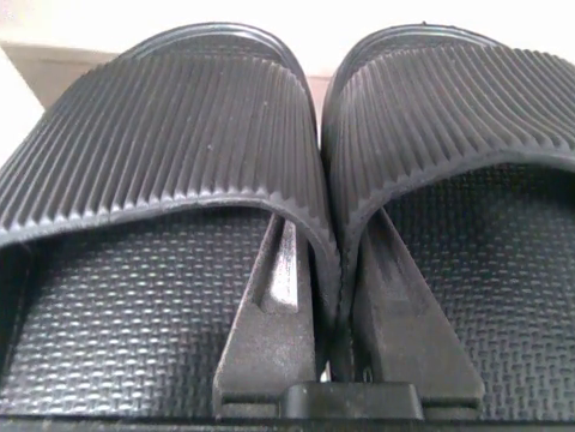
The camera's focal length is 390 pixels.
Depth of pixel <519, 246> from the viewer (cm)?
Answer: About 13.5 cm from the camera.
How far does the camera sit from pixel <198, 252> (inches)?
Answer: Looks like 4.8 in.
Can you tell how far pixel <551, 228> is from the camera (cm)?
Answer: I'd say 13.6 cm.
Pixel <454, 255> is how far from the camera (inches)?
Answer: About 5.2 in.
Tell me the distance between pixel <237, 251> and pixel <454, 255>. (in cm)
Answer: 7.3 cm or so.
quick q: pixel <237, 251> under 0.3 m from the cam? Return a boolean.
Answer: True
